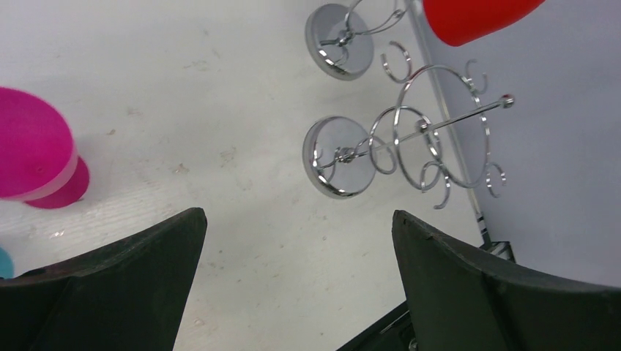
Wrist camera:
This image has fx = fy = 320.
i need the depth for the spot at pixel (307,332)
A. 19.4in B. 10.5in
A. 19.4in
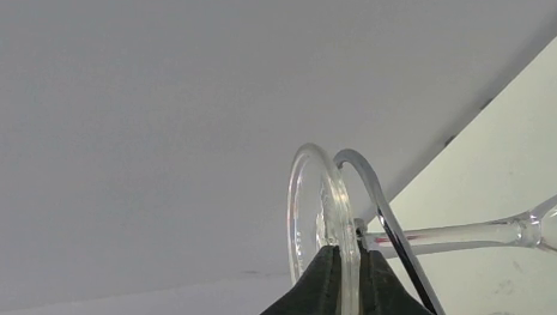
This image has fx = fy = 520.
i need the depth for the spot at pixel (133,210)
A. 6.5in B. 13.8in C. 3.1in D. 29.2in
D. 29.2in
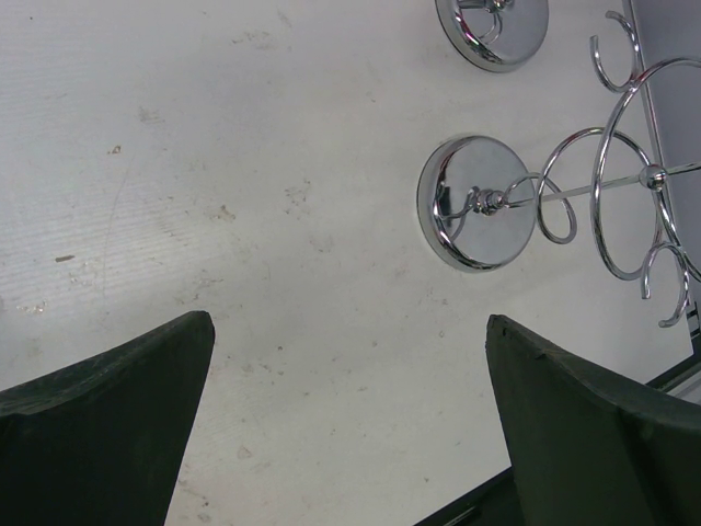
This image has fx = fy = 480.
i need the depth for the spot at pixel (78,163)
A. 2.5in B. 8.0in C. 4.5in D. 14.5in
D. 14.5in
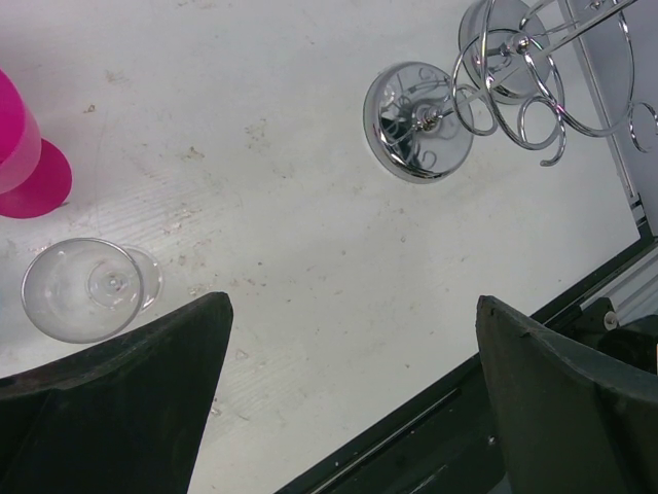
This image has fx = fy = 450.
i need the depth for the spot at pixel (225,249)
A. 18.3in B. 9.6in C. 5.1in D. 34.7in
A. 18.3in
